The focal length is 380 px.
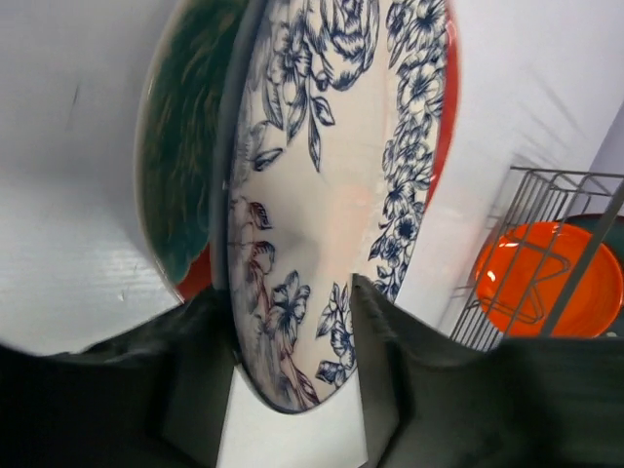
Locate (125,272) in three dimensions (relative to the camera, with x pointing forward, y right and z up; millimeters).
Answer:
(177, -87, -16)

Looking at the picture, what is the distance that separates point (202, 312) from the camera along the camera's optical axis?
0.10m

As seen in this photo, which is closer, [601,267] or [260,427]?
[260,427]

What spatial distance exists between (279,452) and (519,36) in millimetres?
427

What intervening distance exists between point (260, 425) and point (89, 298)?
0.624 ft

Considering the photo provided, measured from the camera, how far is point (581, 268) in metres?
0.35

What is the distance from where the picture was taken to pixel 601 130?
0.63m

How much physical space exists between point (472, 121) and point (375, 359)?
0.31m

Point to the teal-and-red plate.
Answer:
(180, 166)

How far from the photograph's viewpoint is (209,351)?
0.321 feet

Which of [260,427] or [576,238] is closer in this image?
[260,427]

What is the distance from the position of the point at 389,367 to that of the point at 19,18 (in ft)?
0.49

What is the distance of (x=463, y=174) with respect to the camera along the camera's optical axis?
364 millimetres

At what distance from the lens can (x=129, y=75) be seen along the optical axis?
147mm

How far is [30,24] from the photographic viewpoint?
12.3cm

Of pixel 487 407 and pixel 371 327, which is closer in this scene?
pixel 487 407

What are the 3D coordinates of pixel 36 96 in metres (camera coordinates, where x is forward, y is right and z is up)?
(0.130, -0.095, 0.049)

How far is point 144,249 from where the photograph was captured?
17.9 cm
